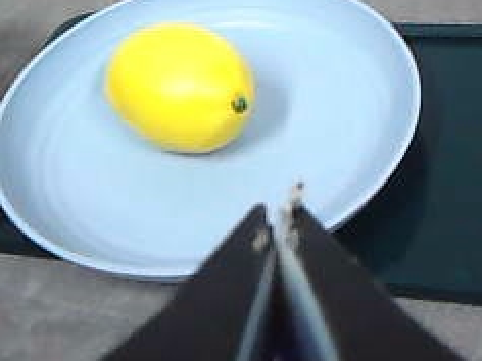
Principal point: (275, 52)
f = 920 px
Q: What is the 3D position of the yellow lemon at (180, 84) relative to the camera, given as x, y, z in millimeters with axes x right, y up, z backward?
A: (-41, -14, -392)
